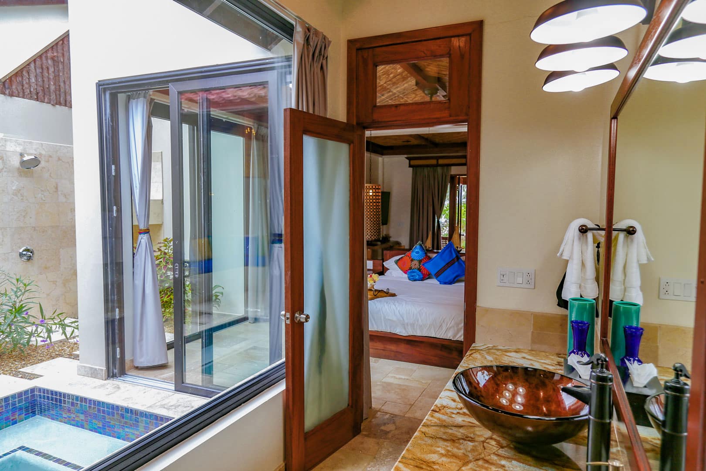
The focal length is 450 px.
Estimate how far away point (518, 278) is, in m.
2.768
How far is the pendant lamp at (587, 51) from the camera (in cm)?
144.2
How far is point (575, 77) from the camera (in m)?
1.713
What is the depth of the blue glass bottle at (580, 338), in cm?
164.0
